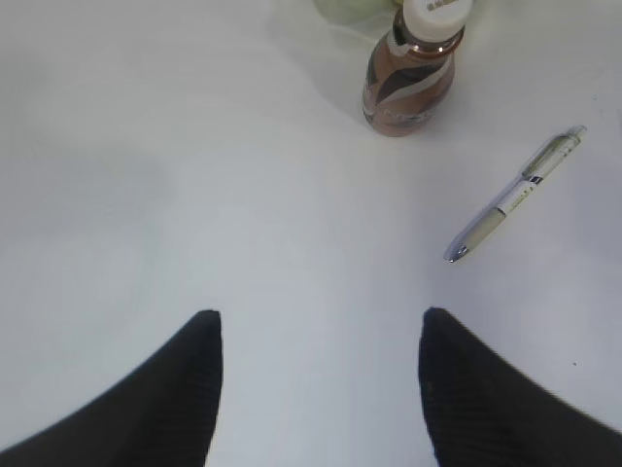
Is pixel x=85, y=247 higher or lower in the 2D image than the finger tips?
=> higher
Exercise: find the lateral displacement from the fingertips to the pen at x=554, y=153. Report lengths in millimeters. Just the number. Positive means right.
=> 184
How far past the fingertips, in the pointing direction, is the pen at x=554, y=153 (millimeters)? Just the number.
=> 267
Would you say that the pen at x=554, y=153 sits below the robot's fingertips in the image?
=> no
